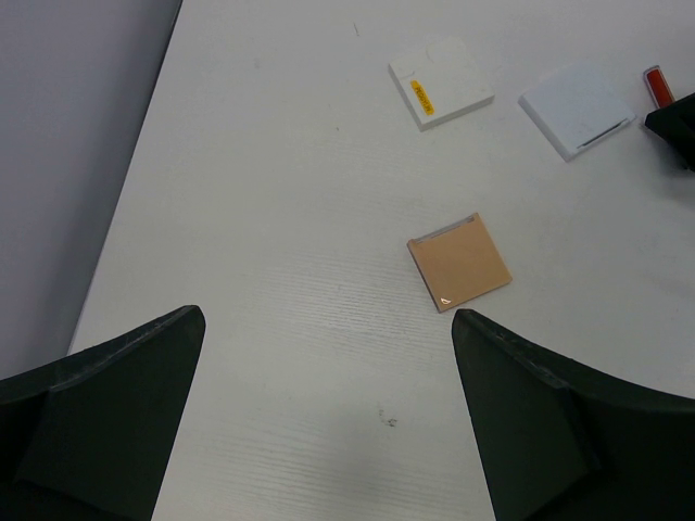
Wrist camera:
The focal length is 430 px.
Prompt: What is the distance between the camera and the point at (230, 481)?
Response: 33.6 centimetres

Prompt: Quick sanity check: the point at (192, 265) more than 88 centimetres out from the camera?
Response: No

Prompt: camera to the point at (402, 99) distance pls
Response: 40.7 centimetres

Prompt: Which of the point at (302, 72) and the point at (660, 333) is the camera farther from?
Response: The point at (302, 72)

Prompt: Say whether the point at (312, 295) is located less than 21 centimetres from the camera that shot this.
Response: No

Prompt: How far do you reckon the point at (302, 72) is from the point at (230, 481)?
Response: 37.9 centimetres

Prompt: What's the spatial distance between the point at (660, 333) and the point at (375, 161)?
Response: 28.1 centimetres

